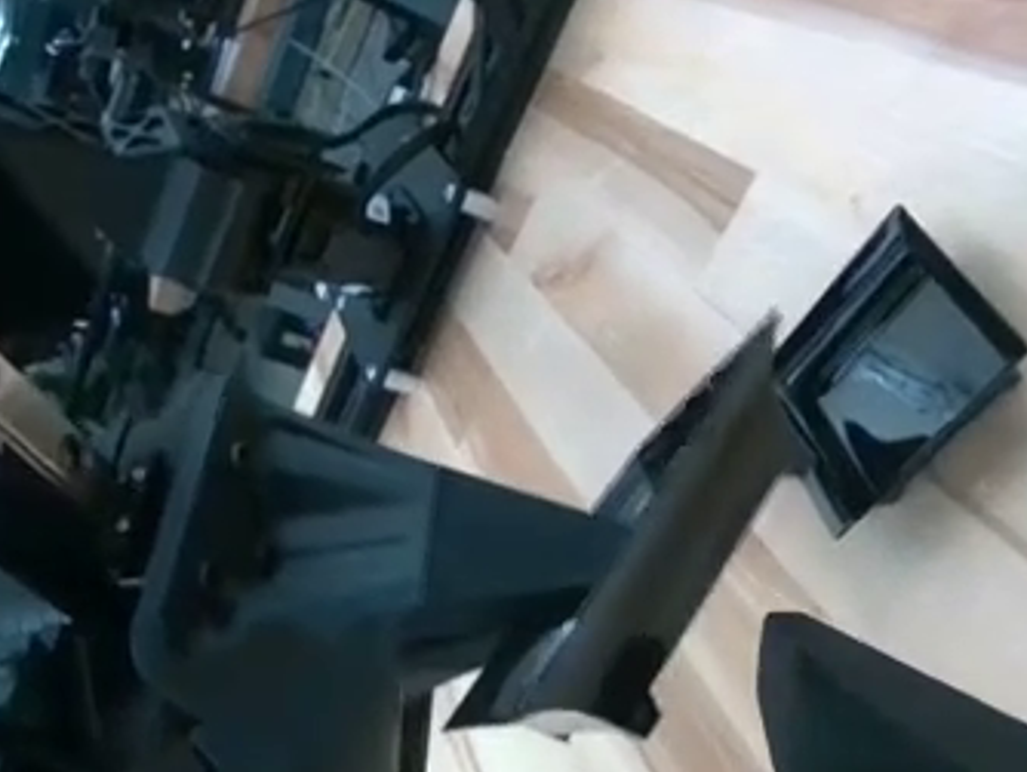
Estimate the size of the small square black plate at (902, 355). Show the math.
Actual size ~ 5.7 cm
Edge pixels: (804, 442), (968, 283)
Size in pixels = sqrt((968 - 804)**2 + (442 - 283)**2) = 228 px
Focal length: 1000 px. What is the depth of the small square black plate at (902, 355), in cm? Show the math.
Depth = focal length * actual size / size in pixels = 1000 * 5.7 / 228 = 25.0 cm
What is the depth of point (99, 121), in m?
0.47
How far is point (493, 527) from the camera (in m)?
0.16
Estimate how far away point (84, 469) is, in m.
0.16
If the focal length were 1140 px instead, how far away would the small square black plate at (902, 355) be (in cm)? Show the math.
Depth = focal length * actual size / size in pixels = 1140 * 5.7 / 228 = 28.5 cm
